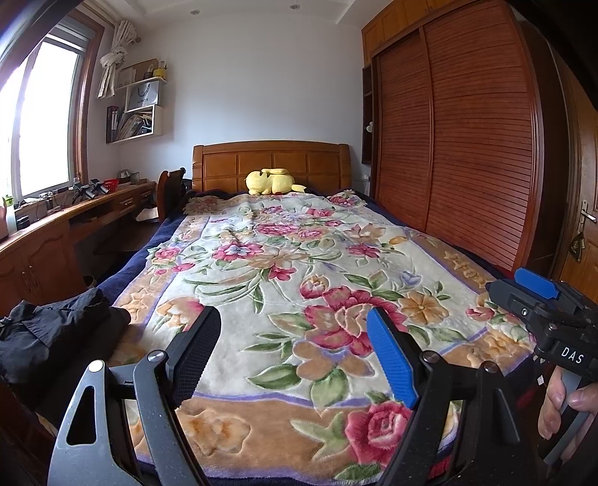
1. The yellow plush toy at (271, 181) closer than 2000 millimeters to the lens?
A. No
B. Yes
B
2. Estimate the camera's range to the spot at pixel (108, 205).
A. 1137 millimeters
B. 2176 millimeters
A
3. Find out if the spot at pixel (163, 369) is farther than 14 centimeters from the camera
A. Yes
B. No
B
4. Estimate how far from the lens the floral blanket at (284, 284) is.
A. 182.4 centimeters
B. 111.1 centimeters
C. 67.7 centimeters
C
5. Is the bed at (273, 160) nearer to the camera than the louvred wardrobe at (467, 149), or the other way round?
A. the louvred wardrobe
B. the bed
A
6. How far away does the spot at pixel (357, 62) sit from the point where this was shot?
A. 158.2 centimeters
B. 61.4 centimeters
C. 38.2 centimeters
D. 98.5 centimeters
A
